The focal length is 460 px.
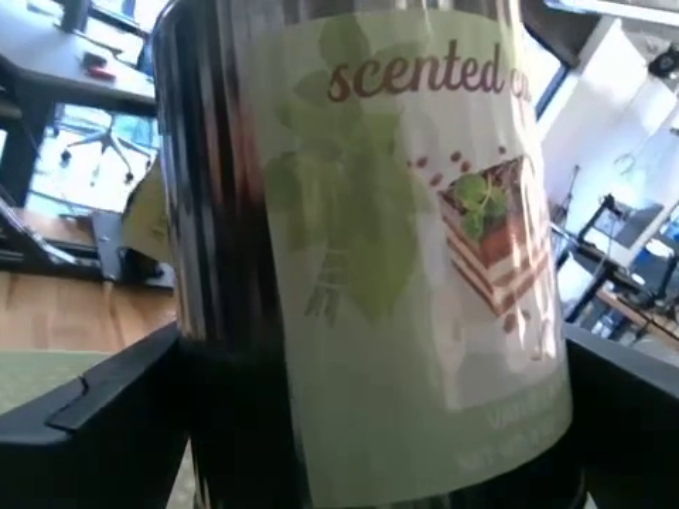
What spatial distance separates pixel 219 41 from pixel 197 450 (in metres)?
0.07

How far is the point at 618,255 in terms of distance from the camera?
3.38m

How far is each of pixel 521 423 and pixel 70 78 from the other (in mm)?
1190

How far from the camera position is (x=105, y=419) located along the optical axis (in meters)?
0.06

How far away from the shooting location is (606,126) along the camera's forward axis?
3322 millimetres

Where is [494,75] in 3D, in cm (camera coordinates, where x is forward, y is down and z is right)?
(7.2, -2.8, 2.4)

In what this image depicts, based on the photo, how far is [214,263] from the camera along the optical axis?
0.236 ft

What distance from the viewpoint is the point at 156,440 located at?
78 millimetres

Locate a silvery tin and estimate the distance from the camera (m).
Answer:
[354,239], 0.065 m

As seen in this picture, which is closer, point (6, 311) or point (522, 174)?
point (522, 174)

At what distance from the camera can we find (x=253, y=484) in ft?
0.23

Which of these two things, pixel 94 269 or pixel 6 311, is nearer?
pixel 6 311

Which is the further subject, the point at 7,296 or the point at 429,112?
the point at 7,296

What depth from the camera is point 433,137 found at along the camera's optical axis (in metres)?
0.07

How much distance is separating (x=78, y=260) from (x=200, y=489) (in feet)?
2.31

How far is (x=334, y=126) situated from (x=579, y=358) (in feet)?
0.21

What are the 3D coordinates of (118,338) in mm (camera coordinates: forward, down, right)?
(617, 114, -300)

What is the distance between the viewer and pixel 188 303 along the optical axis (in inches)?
3.08
